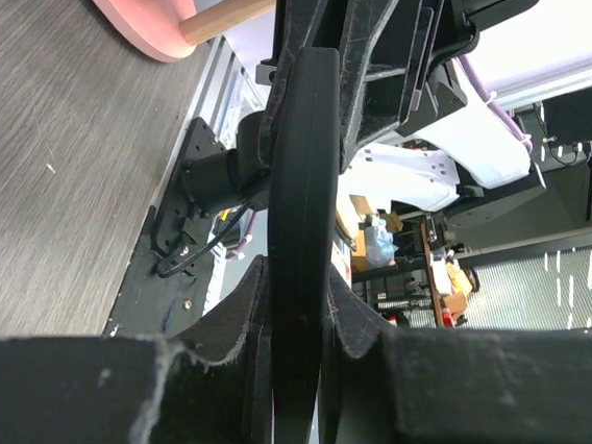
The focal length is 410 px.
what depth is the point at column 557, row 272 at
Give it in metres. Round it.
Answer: Roughly 3.96 m.
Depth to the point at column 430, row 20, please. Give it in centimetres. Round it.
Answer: Roughly 17 cm.
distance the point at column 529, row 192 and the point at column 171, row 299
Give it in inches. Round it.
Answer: Roughly 16 in.
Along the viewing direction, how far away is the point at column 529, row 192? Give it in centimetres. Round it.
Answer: Roughly 44 cm.
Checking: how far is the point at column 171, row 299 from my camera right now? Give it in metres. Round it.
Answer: Roughly 0.40 m.
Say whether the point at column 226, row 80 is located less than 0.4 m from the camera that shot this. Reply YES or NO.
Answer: NO.
